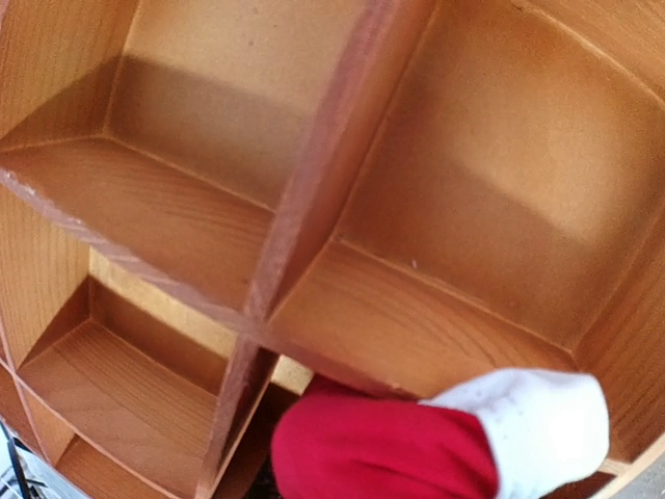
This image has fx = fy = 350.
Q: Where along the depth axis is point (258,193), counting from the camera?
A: 4.4 inches
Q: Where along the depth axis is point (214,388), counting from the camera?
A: 5.8 inches
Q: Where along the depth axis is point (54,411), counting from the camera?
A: 4.1 inches
